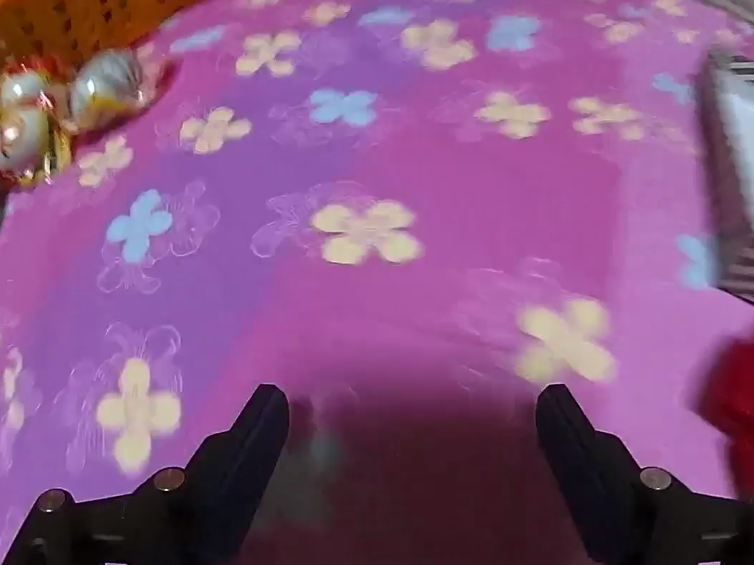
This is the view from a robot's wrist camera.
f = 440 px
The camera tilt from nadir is 31°.
